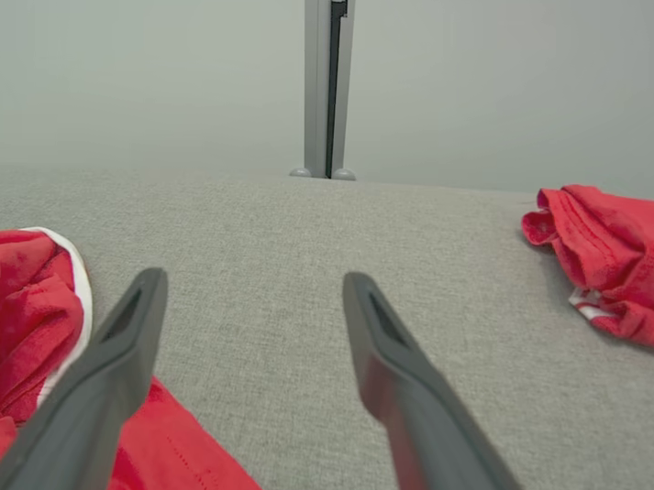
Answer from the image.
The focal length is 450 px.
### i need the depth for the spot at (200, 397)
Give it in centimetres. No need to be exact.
21 cm.

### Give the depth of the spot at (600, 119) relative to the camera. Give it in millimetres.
655 mm.

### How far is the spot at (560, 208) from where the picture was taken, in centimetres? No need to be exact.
34 cm.

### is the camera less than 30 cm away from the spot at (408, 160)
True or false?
False.

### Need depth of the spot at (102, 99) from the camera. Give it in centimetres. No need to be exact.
72 cm.

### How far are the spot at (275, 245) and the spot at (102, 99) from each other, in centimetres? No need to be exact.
58 cm.

